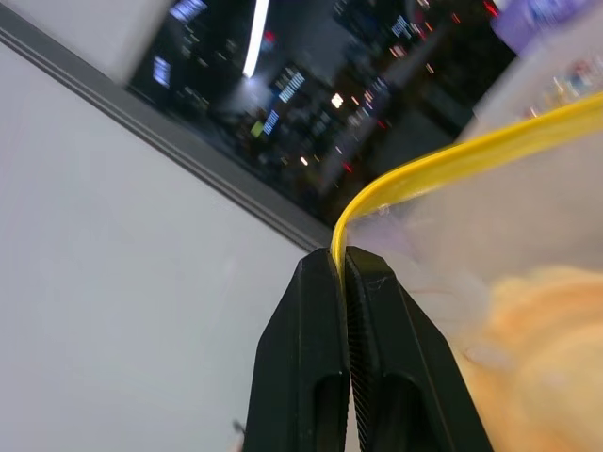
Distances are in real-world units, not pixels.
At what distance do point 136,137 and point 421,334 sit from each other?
826 millimetres

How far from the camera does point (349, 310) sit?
84mm

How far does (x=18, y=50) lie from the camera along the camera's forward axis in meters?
0.754

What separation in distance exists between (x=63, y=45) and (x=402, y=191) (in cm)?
96.9

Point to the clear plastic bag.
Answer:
(528, 217)

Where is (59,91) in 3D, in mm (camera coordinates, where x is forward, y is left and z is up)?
(762, 494, 290)

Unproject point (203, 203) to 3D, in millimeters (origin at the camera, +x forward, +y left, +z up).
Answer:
(796, 202, 58)

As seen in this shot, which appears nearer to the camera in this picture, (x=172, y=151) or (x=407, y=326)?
(x=407, y=326)

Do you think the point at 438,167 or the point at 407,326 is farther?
the point at 438,167

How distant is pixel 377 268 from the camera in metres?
0.079

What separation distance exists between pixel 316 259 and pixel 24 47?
3.151 ft

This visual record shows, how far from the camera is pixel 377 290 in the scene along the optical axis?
74 millimetres

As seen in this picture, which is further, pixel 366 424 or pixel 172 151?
pixel 172 151

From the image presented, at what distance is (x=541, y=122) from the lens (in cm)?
10.1

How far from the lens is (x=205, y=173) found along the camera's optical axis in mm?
871

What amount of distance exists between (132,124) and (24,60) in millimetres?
237

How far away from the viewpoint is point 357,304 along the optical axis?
76 mm

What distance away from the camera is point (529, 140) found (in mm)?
101
